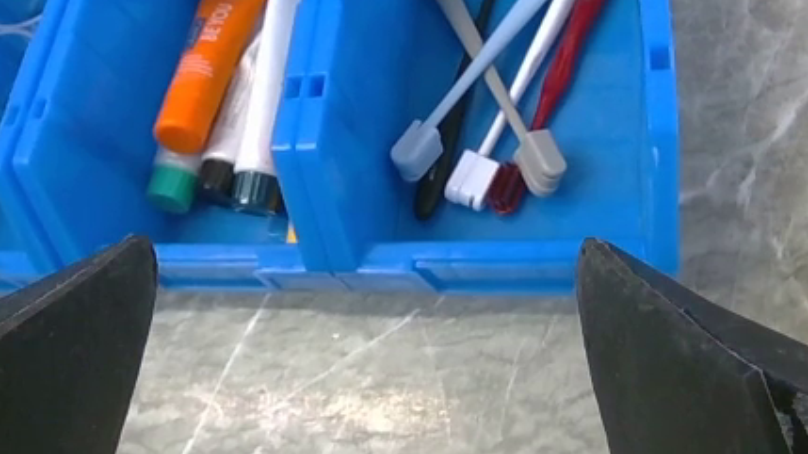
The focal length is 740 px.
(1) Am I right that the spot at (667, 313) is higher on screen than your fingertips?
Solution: no
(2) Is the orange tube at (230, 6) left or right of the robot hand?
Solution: left
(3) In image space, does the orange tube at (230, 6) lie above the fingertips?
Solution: yes
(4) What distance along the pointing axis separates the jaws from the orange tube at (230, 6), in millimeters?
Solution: 301
